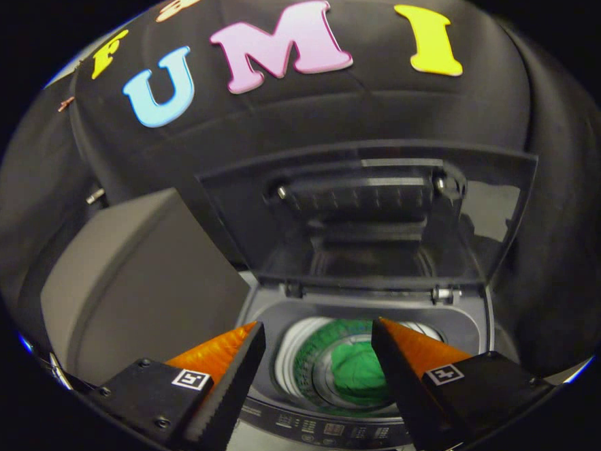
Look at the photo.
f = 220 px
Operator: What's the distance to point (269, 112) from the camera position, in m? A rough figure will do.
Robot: about 0.56 metres
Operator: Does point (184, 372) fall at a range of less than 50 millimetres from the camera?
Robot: nope
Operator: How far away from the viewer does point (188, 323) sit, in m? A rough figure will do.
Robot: about 0.25 metres
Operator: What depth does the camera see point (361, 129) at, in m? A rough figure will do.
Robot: about 0.56 metres
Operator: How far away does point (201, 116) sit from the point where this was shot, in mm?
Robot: about 580 millimetres
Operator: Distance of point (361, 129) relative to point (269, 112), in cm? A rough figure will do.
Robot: about 27 centimetres
